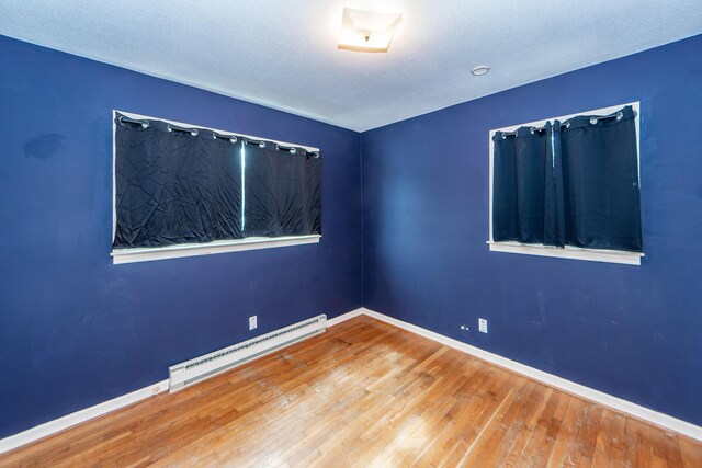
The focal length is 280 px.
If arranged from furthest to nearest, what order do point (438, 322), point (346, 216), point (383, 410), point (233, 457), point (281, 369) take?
1. point (346, 216)
2. point (438, 322)
3. point (281, 369)
4. point (383, 410)
5. point (233, 457)

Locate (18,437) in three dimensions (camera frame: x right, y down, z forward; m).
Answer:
(-2.02, 1.24, 1.68)

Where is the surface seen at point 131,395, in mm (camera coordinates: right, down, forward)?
(-1628, 1193, 2051)

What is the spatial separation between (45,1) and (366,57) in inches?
68.4

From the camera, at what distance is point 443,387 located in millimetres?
2223

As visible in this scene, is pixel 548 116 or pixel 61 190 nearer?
pixel 61 190

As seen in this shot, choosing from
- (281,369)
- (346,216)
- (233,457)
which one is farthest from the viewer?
(346,216)

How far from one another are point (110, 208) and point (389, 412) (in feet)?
8.02

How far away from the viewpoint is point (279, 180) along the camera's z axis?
283cm

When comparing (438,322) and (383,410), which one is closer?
(383,410)

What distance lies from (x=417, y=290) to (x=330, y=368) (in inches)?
51.2

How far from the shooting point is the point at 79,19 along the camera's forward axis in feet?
5.00

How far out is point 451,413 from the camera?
6.33ft

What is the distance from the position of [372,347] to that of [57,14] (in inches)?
129

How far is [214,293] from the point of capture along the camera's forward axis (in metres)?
2.47

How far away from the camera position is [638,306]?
6.19 feet

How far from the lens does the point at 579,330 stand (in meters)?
2.11

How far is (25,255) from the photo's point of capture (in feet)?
5.62

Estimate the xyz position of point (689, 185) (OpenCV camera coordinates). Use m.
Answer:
(2.09, -0.30, 1.71)

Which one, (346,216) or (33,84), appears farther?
(346,216)

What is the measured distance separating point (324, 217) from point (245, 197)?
0.99 m

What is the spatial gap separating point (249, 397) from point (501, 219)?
8.37ft

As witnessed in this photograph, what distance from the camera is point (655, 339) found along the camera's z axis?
1.83m
